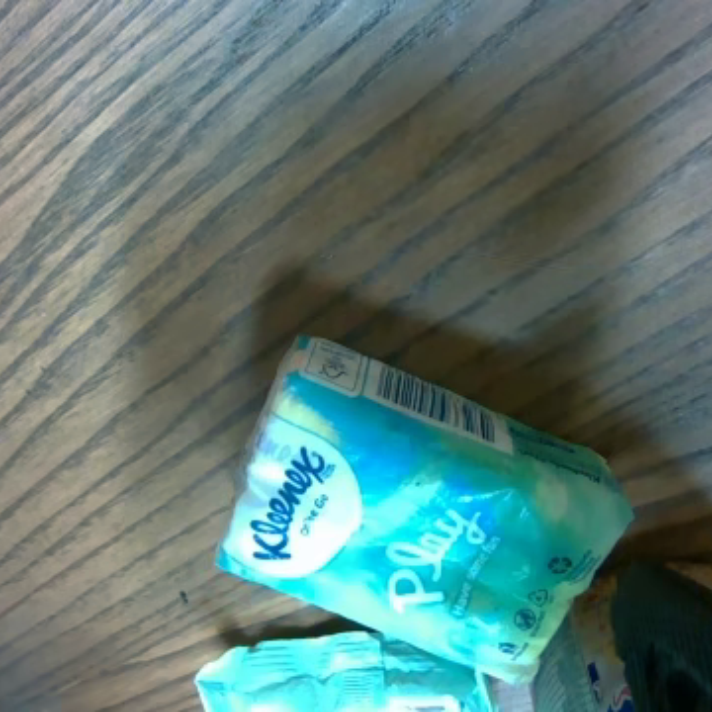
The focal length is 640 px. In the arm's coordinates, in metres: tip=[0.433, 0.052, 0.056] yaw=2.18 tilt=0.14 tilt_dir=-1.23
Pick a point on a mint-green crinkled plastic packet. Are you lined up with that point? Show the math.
Mint-green crinkled plastic packet: at (426, 517)
Spot straight below the gripper: (332, 464)
Gap right in the picture: about 0.018 m
Gap up in the picture: about -0.010 m
Picture right, in the arm's axes = (cos(yaw), sin(yaw)) = (cos(2.18), sin(2.18)) = (-0.572, 0.820)
Picture up, in the arm's axes = (-sin(yaw), cos(yaw)) = (-0.820, -0.572)
Move = gap right * picture right + gap up * picture up = 0.018 * (-0.572, 0.820) + (-0.010) * (-0.820, -0.572) = (-0.002, 0.020) m
Target = tip + move = (0.433, 0.052) + (-0.002, 0.020) = (0.431, 0.072) m
Length of the move = sqrt((-0.002)^2 + 0.020^2) = 0.02010 m
Lined up (within 0.02 m)? 0.02010 >= 0.02, so no
